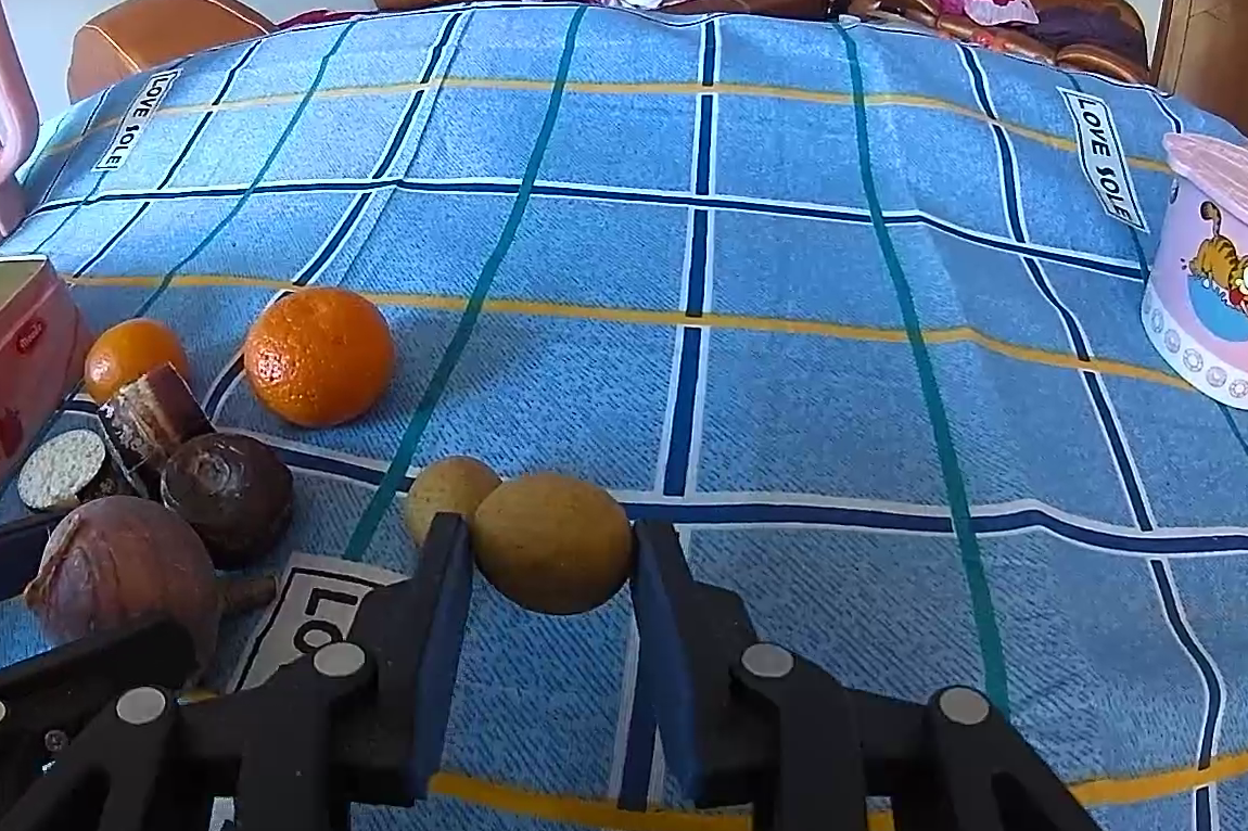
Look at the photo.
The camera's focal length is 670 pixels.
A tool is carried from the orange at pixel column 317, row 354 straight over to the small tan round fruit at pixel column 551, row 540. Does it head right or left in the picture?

Right.

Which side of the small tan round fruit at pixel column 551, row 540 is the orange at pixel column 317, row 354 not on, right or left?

Right.

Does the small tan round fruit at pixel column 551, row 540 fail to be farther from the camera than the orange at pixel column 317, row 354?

Yes.

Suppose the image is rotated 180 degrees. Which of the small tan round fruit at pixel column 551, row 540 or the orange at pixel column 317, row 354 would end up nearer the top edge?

The small tan round fruit.

